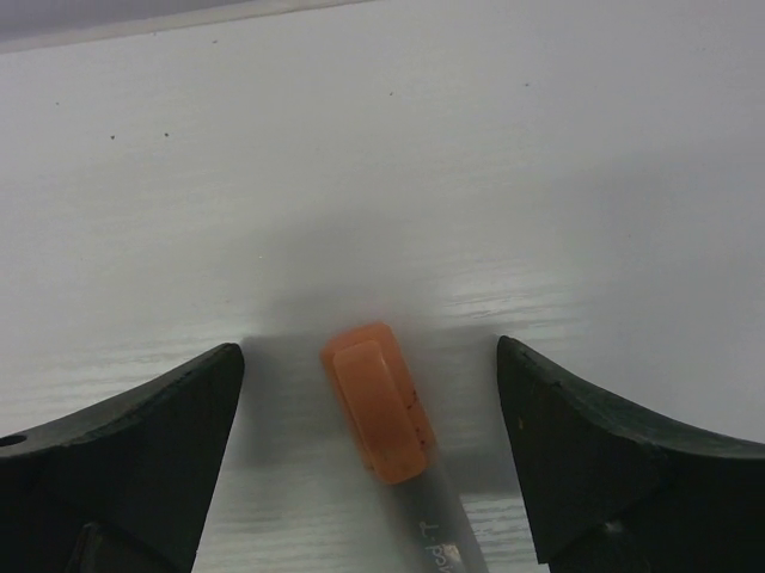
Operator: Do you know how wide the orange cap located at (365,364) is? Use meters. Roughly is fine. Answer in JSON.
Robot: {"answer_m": 0.02}
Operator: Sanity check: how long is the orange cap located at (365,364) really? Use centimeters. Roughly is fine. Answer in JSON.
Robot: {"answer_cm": 5}
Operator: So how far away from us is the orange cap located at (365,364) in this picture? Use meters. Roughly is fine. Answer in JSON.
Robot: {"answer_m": 0.14}
